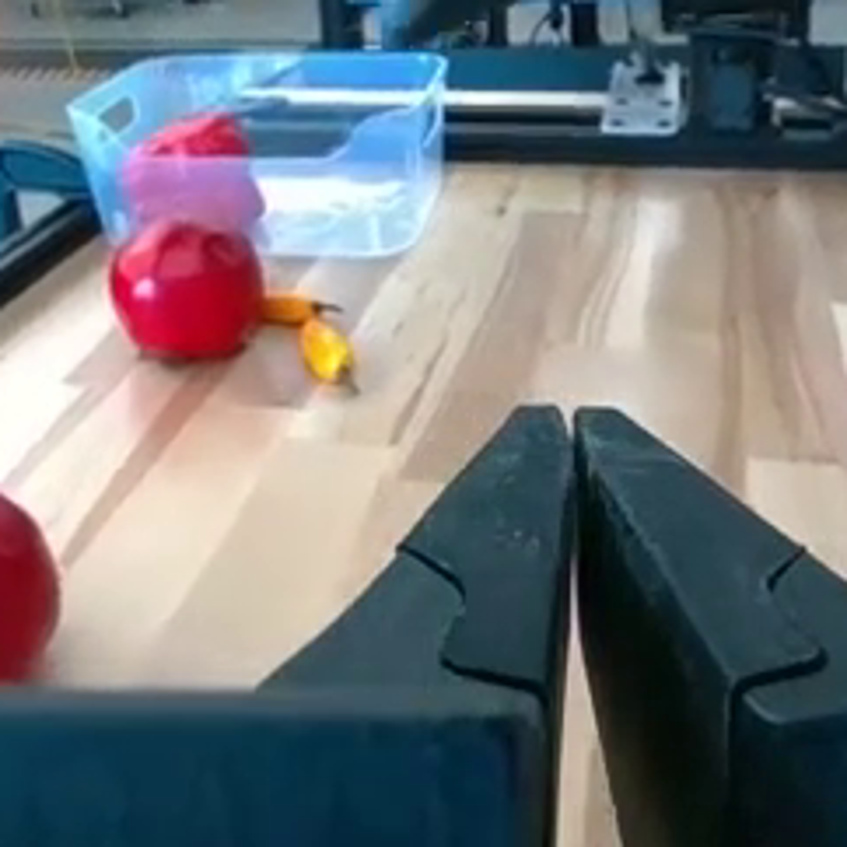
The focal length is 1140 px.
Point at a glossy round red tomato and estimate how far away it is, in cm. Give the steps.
Position in the image: (180, 271)
Edges: (110, 290), (260, 290)
Size in pixels = 260 - 110 = 150 px
Actual size ≈ 6.5 cm
Depth = focal length * actual size / size in pixels = 1140 * 6.5 / 150 = 49.4 cm
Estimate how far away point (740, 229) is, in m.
0.634
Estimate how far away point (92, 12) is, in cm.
535.8
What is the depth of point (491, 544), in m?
0.075
